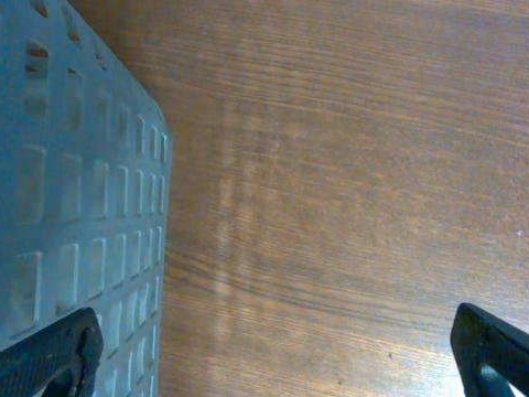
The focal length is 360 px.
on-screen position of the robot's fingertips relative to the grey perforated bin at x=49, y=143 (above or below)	below
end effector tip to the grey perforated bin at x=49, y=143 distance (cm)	10.4
